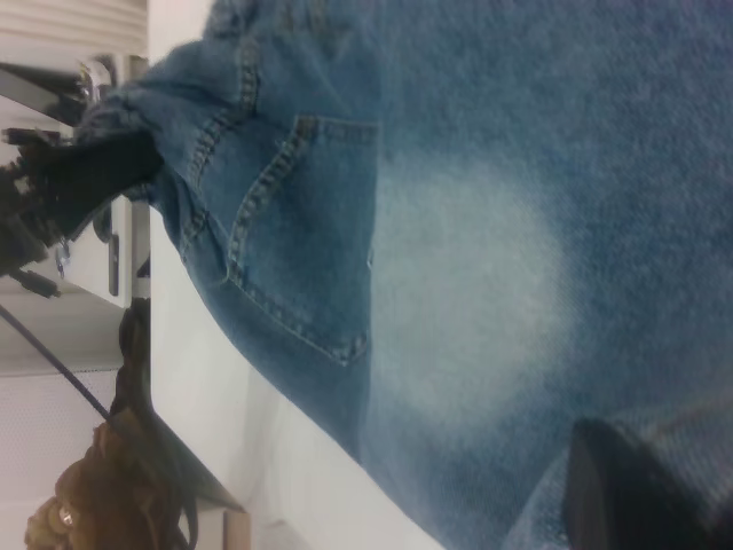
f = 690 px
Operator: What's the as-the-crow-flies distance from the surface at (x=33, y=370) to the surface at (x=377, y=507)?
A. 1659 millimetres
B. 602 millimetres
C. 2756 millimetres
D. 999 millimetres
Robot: C
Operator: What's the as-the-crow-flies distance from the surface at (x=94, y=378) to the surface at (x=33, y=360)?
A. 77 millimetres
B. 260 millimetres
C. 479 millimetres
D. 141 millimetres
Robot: B
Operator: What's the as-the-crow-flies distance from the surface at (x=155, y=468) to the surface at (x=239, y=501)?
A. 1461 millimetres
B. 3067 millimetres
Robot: A
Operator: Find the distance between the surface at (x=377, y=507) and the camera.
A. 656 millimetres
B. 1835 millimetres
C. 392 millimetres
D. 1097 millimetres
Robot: C
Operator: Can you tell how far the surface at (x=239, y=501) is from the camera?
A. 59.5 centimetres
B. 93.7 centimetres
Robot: A
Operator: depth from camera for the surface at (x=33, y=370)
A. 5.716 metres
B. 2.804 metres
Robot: B
